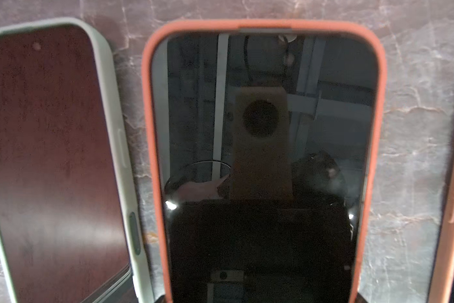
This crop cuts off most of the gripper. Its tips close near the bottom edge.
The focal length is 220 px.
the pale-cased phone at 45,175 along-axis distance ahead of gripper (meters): 0.036
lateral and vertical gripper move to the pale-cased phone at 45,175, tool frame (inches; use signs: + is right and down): -4.2, -1.6
